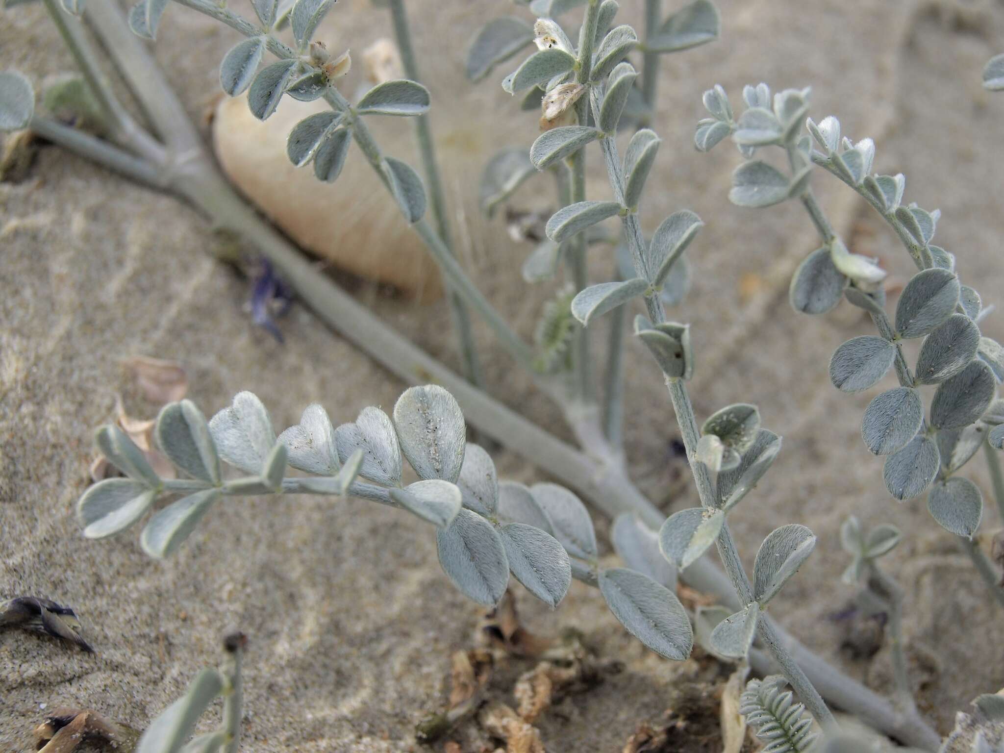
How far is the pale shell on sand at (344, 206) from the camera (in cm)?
24.5
